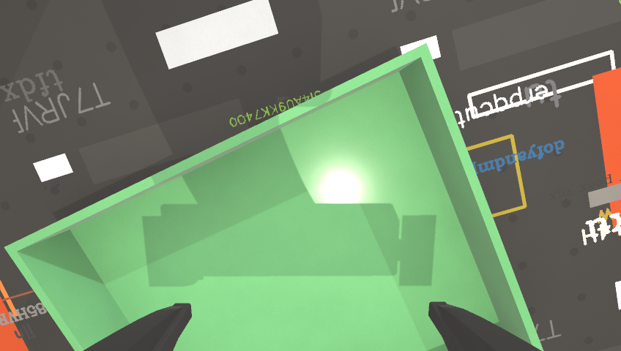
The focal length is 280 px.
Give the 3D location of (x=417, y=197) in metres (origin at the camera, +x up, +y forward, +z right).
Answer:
(-0.010, 0.136, 0.052)

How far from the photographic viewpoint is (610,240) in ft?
0.468

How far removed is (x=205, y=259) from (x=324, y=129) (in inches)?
3.45

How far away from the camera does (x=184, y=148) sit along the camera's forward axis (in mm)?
135

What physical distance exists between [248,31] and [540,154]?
15.1 cm

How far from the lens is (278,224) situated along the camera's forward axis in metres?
0.138

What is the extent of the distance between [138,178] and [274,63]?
8.6 centimetres

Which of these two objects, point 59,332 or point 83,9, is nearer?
point 83,9

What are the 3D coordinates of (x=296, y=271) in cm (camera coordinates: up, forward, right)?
(-4.9, 14.2, -0.7)

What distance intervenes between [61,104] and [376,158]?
0.495 ft

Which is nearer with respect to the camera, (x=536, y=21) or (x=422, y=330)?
(x=536, y=21)

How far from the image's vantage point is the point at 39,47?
12.7 cm

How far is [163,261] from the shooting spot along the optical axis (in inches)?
5.55

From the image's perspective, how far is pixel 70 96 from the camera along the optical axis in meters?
0.131

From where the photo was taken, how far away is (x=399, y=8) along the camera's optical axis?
125mm

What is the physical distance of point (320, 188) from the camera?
0.443 ft
